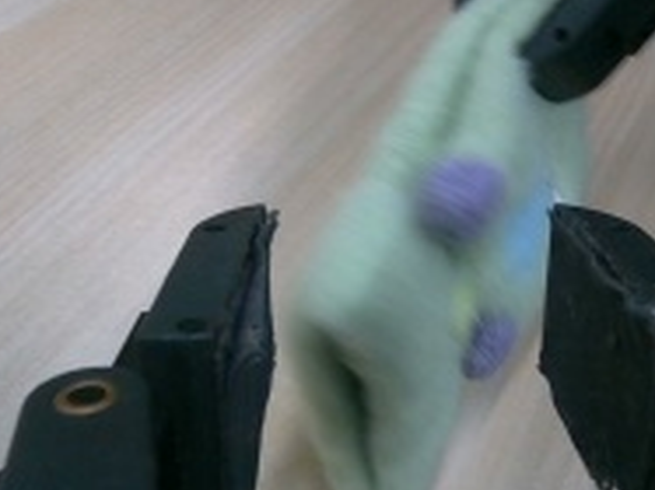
Q: how far is pixel (138, 211) from pixel (439, 404) in real life
A) 14.4 centimeters
B) 8.2 centimeters
A: B
Q: What's nearer the camera in this picture, pixel (436, 442) or pixel (250, 183)?
A) pixel (436, 442)
B) pixel (250, 183)
A: A
Q: Estimate the distance from the camera to pixel (295, 145).
A) 9.8 centimeters
B) 19.9 centimeters
C) 40.7 centimeters
D) 83.2 centimeters
A: B
